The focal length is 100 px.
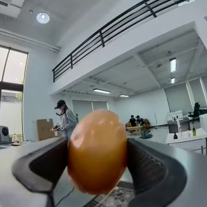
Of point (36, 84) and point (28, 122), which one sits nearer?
point (28, 122)

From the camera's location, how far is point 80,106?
16.668 ft

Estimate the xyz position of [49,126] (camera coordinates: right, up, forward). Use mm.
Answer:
(-2003, -916, 3435)

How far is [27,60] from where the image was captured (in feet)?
10.453

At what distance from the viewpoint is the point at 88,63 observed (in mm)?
2451

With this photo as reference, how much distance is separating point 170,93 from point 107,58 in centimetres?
546.8

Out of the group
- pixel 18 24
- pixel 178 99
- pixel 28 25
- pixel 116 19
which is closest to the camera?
pixel 116 19

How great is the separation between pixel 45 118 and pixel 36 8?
14.648ft

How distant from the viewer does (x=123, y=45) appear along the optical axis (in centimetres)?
183.3

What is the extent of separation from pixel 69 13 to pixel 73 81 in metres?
3.128

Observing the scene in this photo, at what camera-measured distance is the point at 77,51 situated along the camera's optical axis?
310.8 cm

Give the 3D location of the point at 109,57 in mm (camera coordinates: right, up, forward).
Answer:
(148, 1044, 2059)

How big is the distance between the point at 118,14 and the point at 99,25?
0.687m

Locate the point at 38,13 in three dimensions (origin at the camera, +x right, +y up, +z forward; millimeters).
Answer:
(-2237, 3010, 2146)

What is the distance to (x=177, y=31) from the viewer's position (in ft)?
4.173

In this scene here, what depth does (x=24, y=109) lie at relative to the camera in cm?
299.7

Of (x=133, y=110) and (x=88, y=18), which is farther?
(x=133, y=110)

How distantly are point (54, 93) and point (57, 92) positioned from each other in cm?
25.8

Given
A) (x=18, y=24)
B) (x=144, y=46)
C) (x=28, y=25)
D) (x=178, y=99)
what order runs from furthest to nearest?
(x=178, y=99) > (x=28, y=25) > (x=18, y=24) > (x=144, y=46)

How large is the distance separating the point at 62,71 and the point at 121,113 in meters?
5.000

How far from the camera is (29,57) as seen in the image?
3.229 meters

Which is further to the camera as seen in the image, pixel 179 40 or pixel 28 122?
pixel 28 122

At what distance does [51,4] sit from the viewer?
235.9 cm
